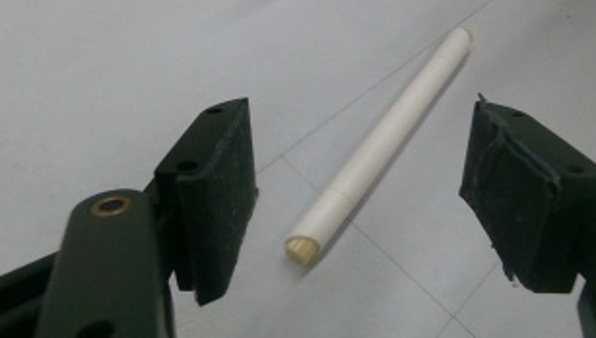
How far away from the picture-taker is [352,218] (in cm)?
16.5

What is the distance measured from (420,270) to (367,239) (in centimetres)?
2.3

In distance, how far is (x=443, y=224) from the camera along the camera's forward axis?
6.43 inches

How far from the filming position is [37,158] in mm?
181

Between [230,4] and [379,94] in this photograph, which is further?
[230,4]

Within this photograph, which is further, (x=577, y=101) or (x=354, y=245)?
(x=577, y=101)

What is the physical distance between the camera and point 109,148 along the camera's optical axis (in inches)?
7.22

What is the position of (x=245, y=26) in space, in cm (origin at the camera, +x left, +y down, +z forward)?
(2.7, -7.5, 22.5)

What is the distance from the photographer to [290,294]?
150mm

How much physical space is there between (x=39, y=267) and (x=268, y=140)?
4.75 inches

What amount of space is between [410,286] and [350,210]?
3.6 cm

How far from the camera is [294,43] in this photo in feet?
0.714

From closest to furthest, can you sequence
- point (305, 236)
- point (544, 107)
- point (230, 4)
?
point (305, 236), point (544, 107), point (230, 4)

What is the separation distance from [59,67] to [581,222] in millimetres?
221

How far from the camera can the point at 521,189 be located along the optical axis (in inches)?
3.30

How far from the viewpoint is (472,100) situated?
197 millimetres

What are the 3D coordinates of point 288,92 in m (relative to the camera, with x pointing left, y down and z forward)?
(0.004, -0.036, 0.200)

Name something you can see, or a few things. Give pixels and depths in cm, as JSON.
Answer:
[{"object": "white pen", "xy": [385, 138], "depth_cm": 17.7}]
